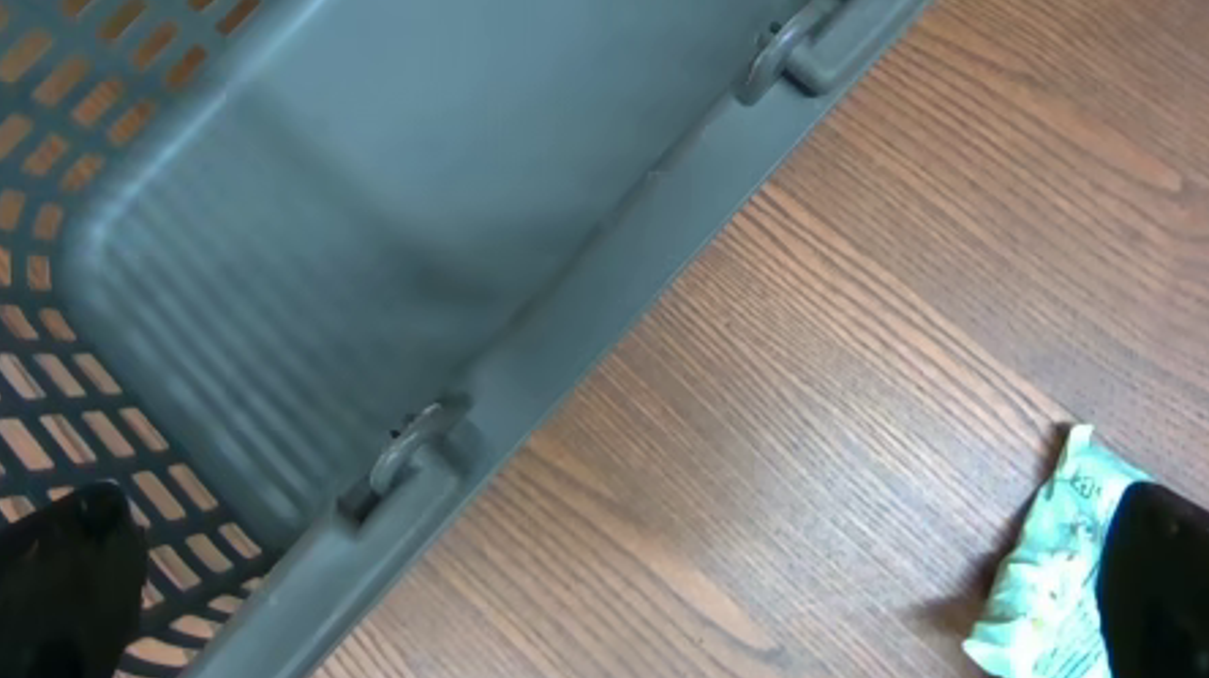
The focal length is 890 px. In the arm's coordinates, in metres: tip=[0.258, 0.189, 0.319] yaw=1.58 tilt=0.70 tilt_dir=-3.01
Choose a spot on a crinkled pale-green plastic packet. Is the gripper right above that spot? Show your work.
Crinkled pale-green plastic packet: pixel (1038, 646)
Going straight down, the gripper lands at: (647, 467)
Gap right in the image ≈ 0.154 m
Gap up in the image ≈ -0.065 m
Image right, in the arm's axes = (cos(yaw), sin(yaw)) = (cos(1.58), sin(1.58)) = (-0.009, 1.000)
Image up, in the arm's axes = (-sin(yaw), cos(yaw)) = (-1.000, -0.009)
Move = gap right · image right + gap up · image up = 0.154 · (-0.009, 1.000) + (-0.065) · (-1.000, -0.009) = (0.064, 0.155) m
Goal = tip + move = (0.258, 0.189) + (0.064, 0.155) = (0.322, 0.344) m
Distance to move = √(0.064² + 0.155²) = 0.168 m
Lined up (within 0.02 m)? 0.168 ≥ 0.02, so no
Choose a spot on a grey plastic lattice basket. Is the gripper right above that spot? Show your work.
Grey plastic lattice basket: pixel (276, 55)
Going straight down, the gripper lands at: (647, 467)
Gap right in the image ≈ -0.186 m
Gap up in the image ≈ 0.201 m
Image right, in the arm's axes = (cos(yaw), sin(yaw)) = (cos(1.58), sin(1.58)) = (-0.009, 1.000)
Image up, in the arm's axes = (-sin(yaw), cos(yaw)) = (-1.000, -0.009)
Move = gap right · image right + gap up · image up = -0.186 · (-0.009, 1.000) + 0.201 · (-1.000, -0.009) = (-0.199, -0.188) m
Goal = tip + move = (0.258, 0.189) + (-0.199, -0.188) = (0.059, 0.001) m
Distance to move = √((-0.199)² + (-0.188)²) = 0.274 m
Lined up (within 0.02 m)? 0.274 ≥ 0.02, so no
